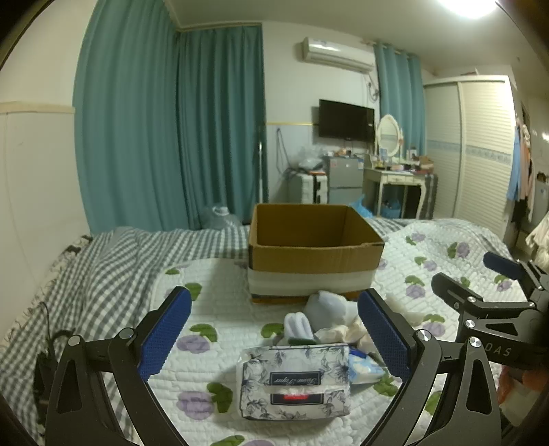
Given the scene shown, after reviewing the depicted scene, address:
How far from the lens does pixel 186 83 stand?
169.3cm

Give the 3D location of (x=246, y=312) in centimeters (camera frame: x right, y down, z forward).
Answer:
(-4.4, 13.7, 33.7)

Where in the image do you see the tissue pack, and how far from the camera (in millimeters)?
(295, 381), 170 millimeters

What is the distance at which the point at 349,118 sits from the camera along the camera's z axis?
2014mm

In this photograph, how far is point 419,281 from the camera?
36.1 cm

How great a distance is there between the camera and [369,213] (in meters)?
1.659

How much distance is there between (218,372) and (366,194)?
2.397 meters

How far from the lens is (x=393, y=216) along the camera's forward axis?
2072 mm

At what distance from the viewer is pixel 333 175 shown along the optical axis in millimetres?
1893

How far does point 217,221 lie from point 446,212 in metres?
2.752

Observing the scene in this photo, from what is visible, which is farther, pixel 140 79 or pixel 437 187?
pixel 437 187

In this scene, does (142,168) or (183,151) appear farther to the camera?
(183,151)

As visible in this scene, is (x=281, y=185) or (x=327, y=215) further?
(x=281, y=185)

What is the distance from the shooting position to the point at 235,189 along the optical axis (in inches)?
87.98

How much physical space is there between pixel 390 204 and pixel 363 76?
1646mm

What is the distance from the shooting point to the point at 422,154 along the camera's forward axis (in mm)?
2270

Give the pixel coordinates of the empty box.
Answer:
[316, 247]

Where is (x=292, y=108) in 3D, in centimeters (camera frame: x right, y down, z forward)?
(22.1, -130.2, 197.7)

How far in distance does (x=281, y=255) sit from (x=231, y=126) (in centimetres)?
206.3
